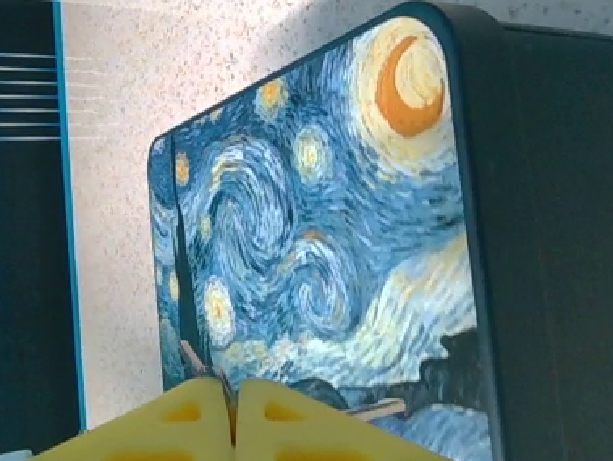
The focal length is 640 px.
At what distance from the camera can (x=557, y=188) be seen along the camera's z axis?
130mm

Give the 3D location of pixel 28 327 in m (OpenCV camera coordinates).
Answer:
(-0.342, 0.120, 0.753)

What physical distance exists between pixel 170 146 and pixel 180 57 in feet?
0.658

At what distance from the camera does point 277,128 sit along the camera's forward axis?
6.73 inches

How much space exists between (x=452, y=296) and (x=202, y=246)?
11.5cm

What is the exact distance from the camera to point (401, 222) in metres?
0.133

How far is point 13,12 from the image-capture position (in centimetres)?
76.2

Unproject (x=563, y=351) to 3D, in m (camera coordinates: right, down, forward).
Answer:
(0.048, 0.022, 0.127)

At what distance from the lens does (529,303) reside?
0.403ft

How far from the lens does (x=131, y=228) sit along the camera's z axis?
0.524m

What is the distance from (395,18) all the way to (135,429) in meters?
0.095

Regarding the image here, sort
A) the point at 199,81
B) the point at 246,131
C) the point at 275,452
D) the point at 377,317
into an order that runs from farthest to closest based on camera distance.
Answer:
1. the point at 199,81
2. the point at 246,131
3. the point at 377,317
4. the point at 275,452

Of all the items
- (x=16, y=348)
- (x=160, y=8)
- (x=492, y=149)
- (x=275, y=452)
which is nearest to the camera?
(x=275, y=452)

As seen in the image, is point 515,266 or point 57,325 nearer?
point 515,266

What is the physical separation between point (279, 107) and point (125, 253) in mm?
410

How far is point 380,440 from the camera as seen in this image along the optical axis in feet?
0.248

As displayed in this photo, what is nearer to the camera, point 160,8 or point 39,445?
point 160,8

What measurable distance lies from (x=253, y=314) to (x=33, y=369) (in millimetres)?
662

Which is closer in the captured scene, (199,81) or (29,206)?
(199,81)

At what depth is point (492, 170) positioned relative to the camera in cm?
12.0

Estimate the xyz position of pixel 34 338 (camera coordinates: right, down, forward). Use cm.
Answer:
(-33.5, 13.5, 75.7)

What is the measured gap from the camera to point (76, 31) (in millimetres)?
660
